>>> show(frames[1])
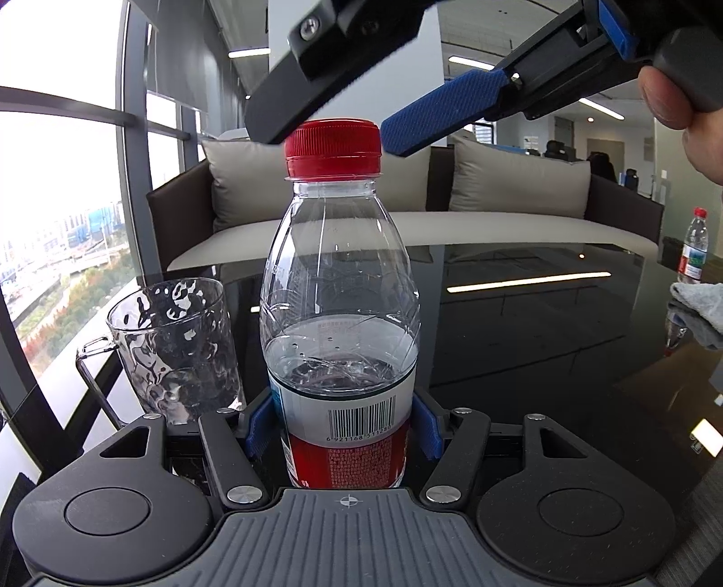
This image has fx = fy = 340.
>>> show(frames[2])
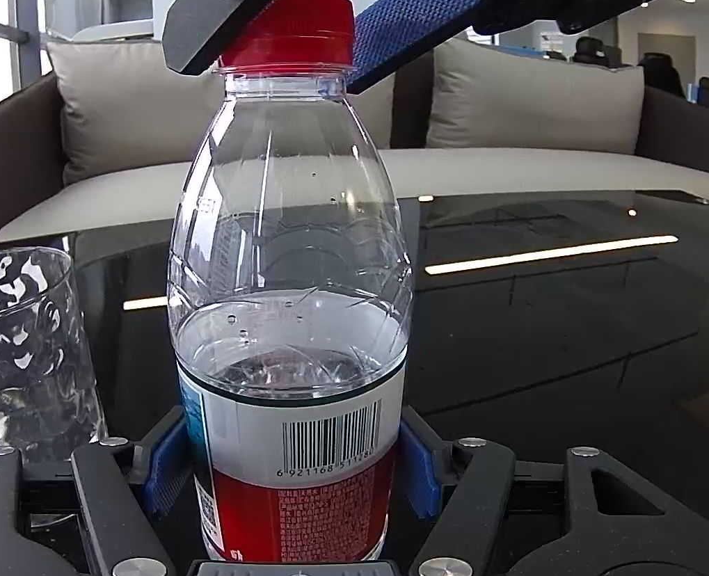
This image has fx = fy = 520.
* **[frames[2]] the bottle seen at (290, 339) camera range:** 107 mm
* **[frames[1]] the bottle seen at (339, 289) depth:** 95 mm
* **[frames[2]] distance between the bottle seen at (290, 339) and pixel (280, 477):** 33 mm
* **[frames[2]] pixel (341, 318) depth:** 110 mm
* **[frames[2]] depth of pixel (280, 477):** 111 mm
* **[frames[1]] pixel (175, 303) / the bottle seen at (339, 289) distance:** 171 mm
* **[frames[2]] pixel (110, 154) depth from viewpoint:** 1063 mm
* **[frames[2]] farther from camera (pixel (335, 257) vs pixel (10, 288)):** pixel (10, 288)
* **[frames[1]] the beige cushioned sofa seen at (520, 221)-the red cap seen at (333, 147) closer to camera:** the red cap
